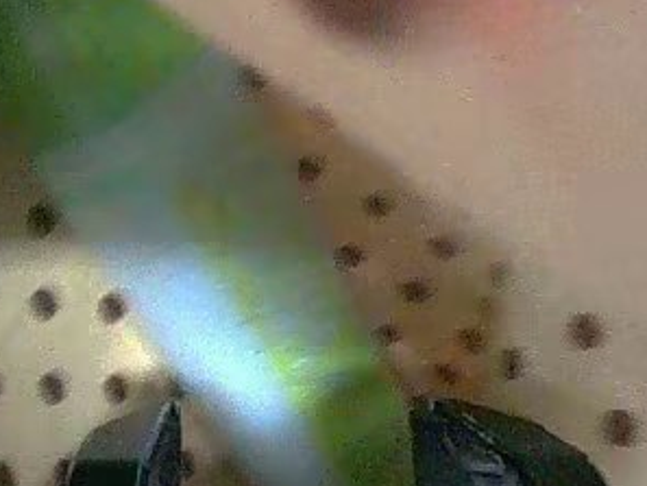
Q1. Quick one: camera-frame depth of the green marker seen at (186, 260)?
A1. 10.6 centimeters.

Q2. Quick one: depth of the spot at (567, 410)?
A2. 11.3 centimeters.

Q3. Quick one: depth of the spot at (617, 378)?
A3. 11.8 centimeters.

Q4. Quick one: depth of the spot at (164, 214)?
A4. 10.7 centimeters.

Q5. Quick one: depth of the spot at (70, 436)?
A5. 10.2 centimeters.

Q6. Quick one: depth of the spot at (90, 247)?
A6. 10.5 centimeters.

